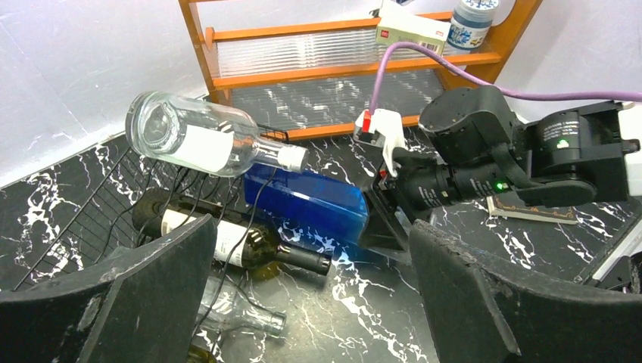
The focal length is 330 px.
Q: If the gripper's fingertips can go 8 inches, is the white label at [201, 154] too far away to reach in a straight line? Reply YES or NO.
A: YES
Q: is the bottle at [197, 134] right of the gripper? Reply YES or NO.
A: NO
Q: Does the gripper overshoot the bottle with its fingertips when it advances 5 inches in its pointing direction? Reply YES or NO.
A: NO
